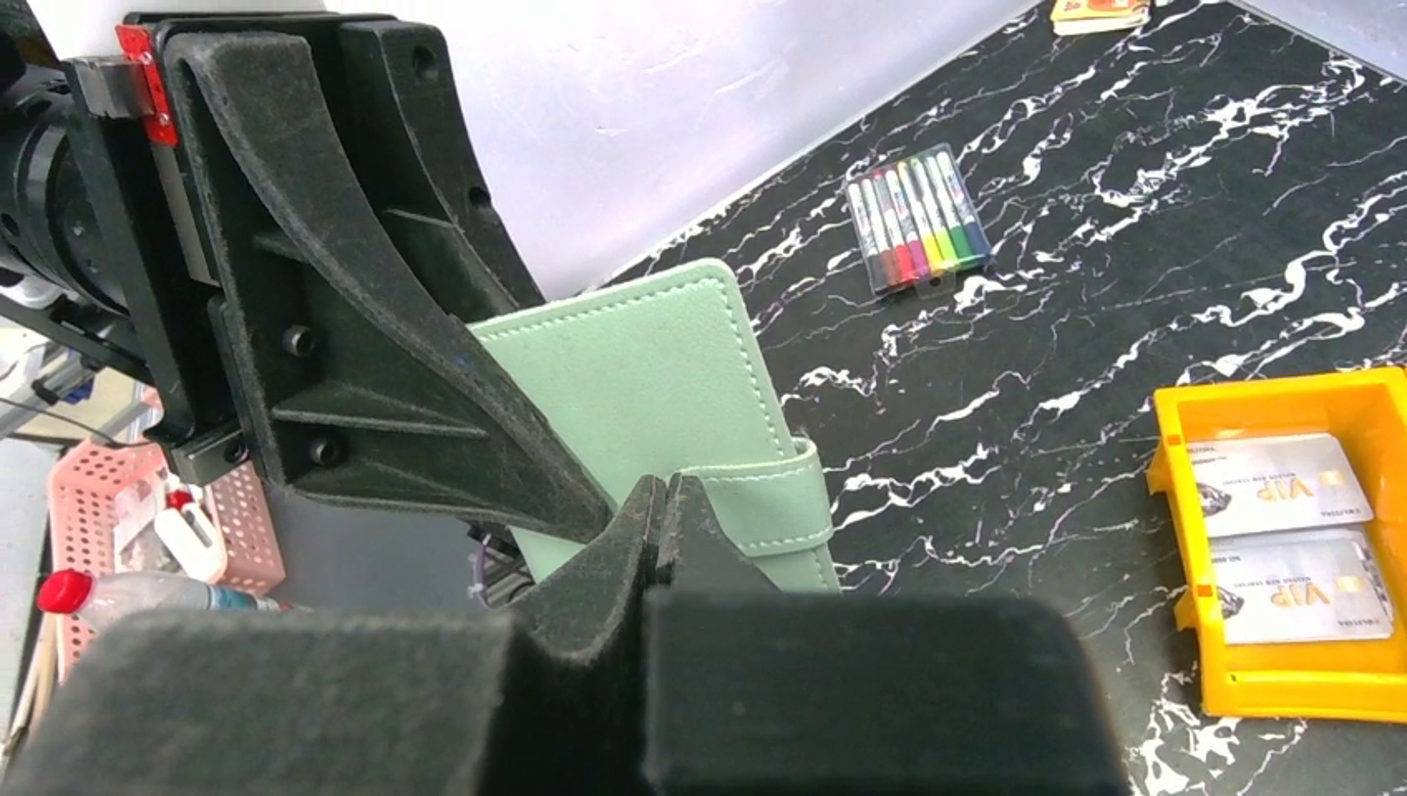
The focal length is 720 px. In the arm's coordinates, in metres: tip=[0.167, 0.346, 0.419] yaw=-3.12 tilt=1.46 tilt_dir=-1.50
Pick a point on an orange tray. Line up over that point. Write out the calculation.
Orange tray: pixel (1326, 679)
Spot straight below the gripper: (936, 742)
Gap right in the image: about 0.205 m
Gap up in the image: about 0.011 m
Image right, in the arm's axes = (cos(yaw), sin(yaw)) = (cos(-3.12), sin(-3.12)) = (-1.000, -0.022)
Image up, in the arm's axes = (-sin(yaw), cos(yaw)) = (0.022, -1.000)
Move = gap right * image right + gap up * image up = 0.205 * (-1.000, -0.022) + 0.011 * (0.022, -1.000) = (-0.205, -0.016) m
New position = tip + move = (0.167, 0.346) + (-0.205, -0.016) = (-0.038, 0.330) m
Length of the move = sqrt((-0.205)^2 + (-0.016)^2) = 0.206 m
Lined up to begin with (within 0.02 m)? 0.206 >= 0.02, so no
